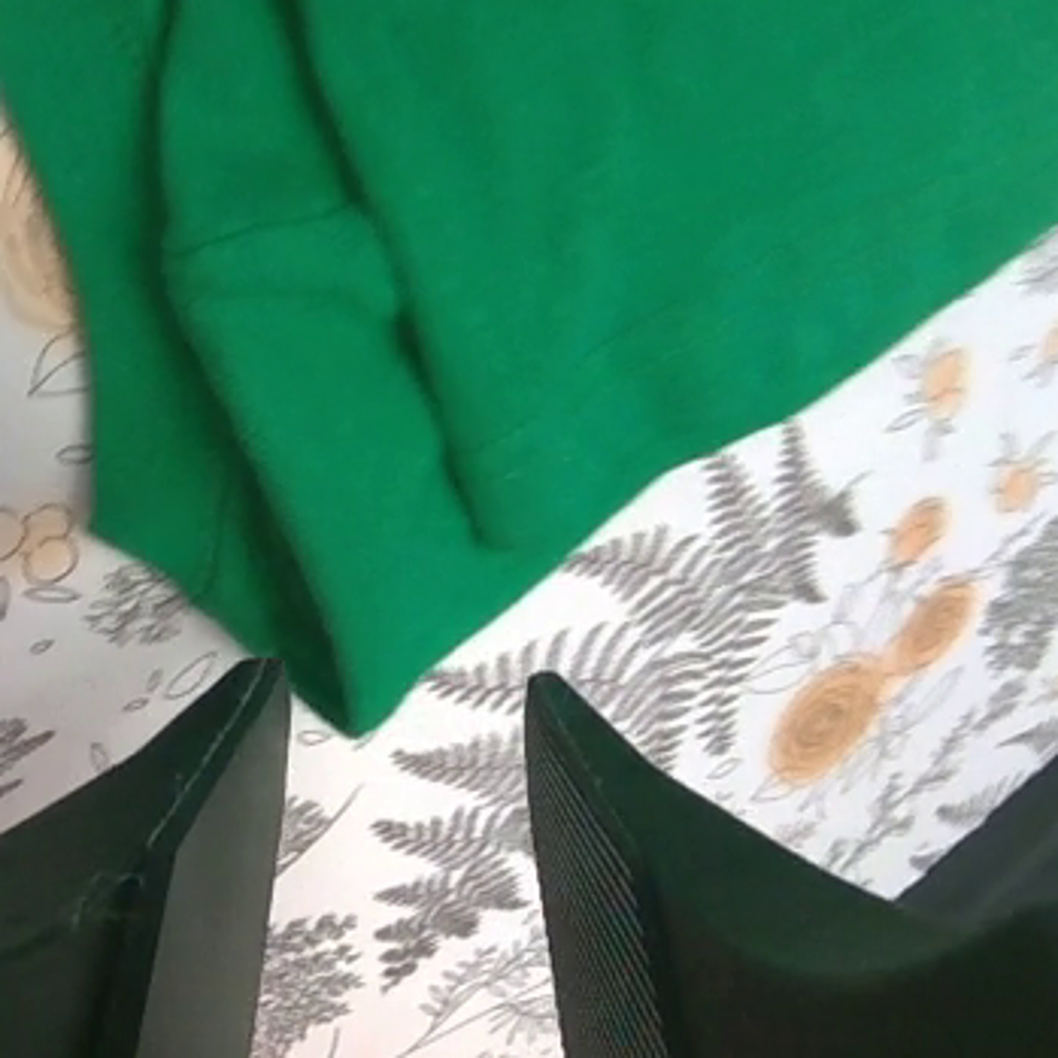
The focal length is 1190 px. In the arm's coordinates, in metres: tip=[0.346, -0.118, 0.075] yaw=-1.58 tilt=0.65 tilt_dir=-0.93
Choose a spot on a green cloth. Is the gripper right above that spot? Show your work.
Green cloth: at (495, 156)
Where the gripper would land: (233, 528)
Gap right in the picture ≈ 0.038 m
Gap up in the picture ≈ 0.055 m
Picture right, in the arm's axes = (cos(yaw), sin(yaw)) = (cos(-1.58), sin(-1.58)) = (-0.009, -1.000)
Picture up, in the arm's axes = (-sin(yaw), cos(yaw)) = (1.000, -0.009)
Move = gap right * picture right + gap up * picture up = 0.038 * (-0.009, -1.000) + 0.055 * (1.000, -0.009) = (0.055, -0.038) m
Goal = tip + move = (0.346, -0.118) + (0.055, -0.038) = (0.401, -0.156) m
Distance to move = sqrt(0.055^2 + (-0.038)^2) = 0.067 m
Lined up (within 0.02 m)? 0.067 >= 0.02, so no
